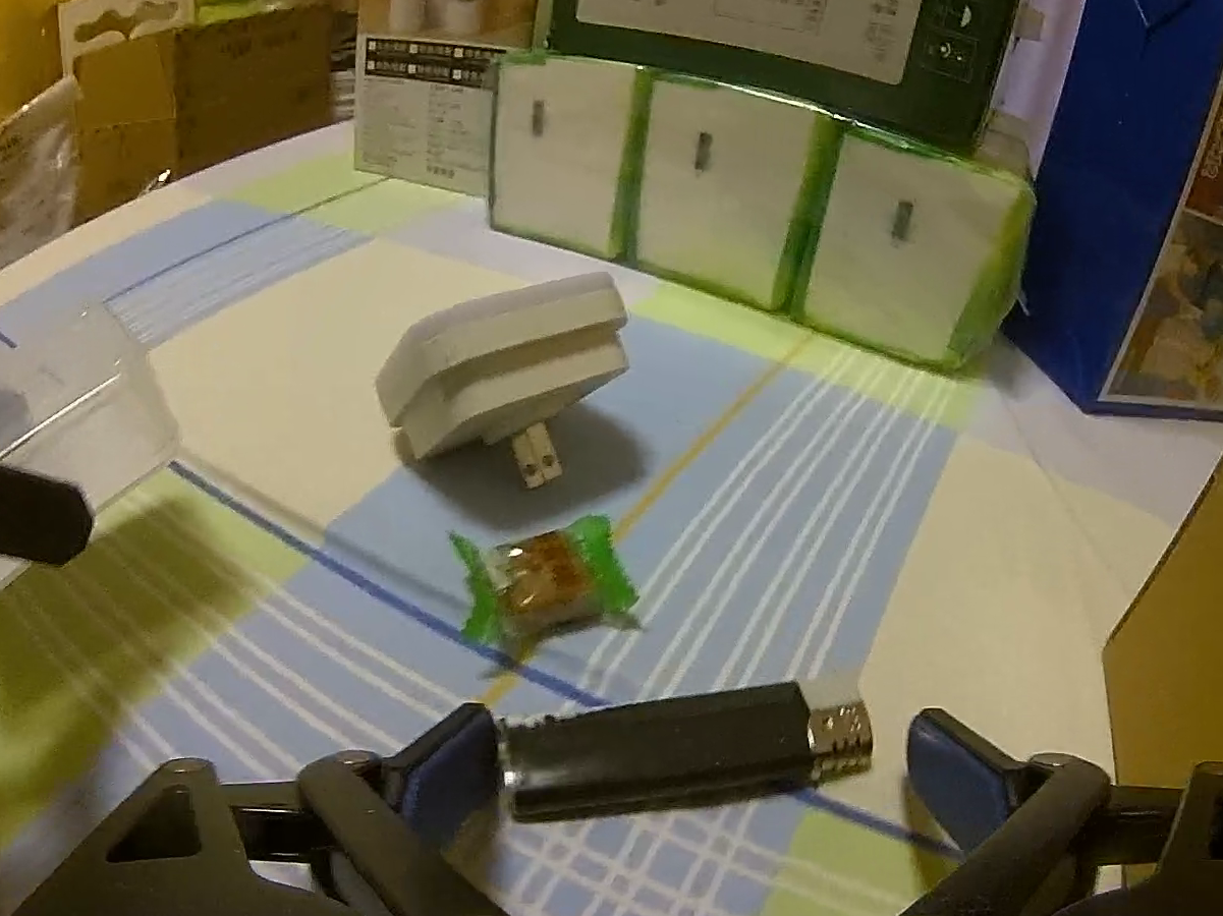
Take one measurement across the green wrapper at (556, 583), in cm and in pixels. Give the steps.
True size ≈ 3.8 cm
Edges: (470, 596), (626, 573)
Size in the image = √((626 − 470)² + (596 − 573)²) = 158 px
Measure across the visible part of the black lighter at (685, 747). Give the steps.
True size ≈ 2.4 cm
Edges: (678, 697), (694, 807)
Size in the image = √((694 − 678)² + (807 − 697)²) = 111 px
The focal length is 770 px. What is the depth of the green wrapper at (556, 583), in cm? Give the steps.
Distance = focal length × true size ÷ size in the image = 770 × 3.8 ÷ 158 = 18.5 cm
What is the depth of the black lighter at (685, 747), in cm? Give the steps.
Distance = focal length × true size ÷ size in the image = 770 × 2.4 ÷ 111 = 16.6 cm
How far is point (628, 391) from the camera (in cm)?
26.7
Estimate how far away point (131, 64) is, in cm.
68.7
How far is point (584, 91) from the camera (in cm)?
29.9
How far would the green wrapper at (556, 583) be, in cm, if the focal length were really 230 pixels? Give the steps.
Distance = focal length × true size ÷ size in the image = 230 × 3.8 ÷ 158 = 5.5 cm
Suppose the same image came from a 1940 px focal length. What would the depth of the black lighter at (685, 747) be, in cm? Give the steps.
Distance = focal length × true size ÷ size in the image = 1940 × 2.4 ÷ 111 = 41.9 cm
